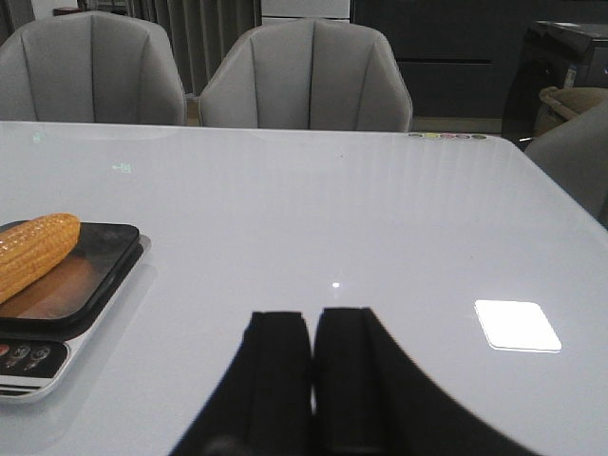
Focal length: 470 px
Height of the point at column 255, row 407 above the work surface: 19.8 cm
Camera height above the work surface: 26.2 cm
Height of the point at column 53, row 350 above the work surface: 2.6 cm
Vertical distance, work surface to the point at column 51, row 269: 4.0 cm
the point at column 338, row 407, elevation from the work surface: 19.6 cm
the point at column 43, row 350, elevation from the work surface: 2.6 cm
